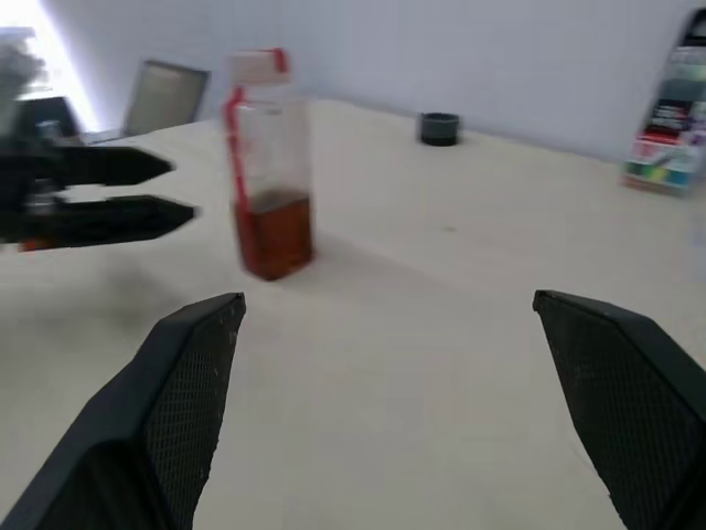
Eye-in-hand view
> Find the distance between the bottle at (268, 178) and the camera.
About 326 millimeters
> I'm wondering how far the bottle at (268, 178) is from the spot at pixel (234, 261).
About 104 millimeters
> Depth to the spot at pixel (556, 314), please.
About 93 millimeters
